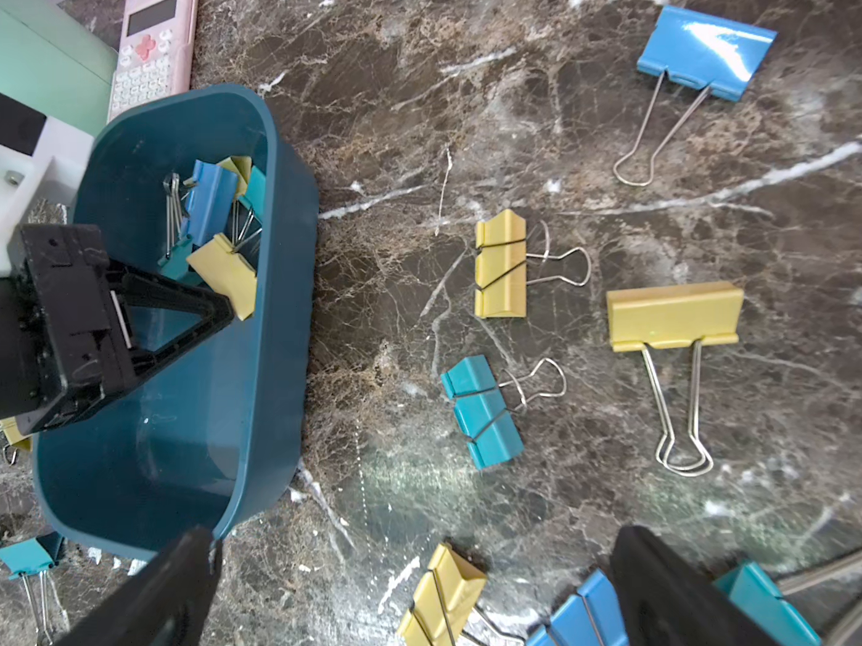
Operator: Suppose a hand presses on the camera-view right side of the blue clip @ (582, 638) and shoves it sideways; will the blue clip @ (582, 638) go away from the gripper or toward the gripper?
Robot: Toward the gripper
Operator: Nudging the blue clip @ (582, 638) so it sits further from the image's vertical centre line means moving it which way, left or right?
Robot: Right
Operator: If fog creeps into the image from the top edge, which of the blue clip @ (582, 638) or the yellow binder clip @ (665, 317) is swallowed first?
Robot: The yellow binder clip
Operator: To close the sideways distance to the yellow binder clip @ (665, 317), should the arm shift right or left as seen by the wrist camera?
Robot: Right
